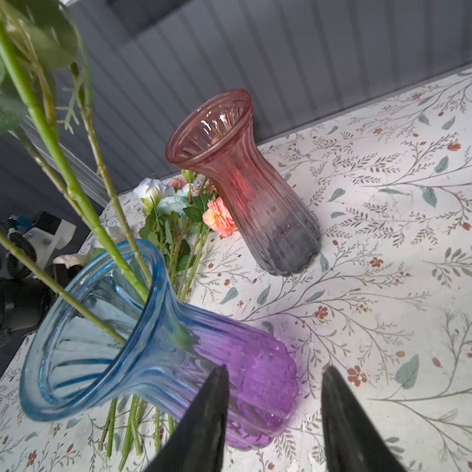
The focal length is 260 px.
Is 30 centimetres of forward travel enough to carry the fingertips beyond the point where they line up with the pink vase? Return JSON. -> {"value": true}
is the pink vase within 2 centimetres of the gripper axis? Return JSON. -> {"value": false}
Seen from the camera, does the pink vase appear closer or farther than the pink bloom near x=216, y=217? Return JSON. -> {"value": "closer"}
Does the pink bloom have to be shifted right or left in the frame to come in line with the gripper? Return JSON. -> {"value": "right"}
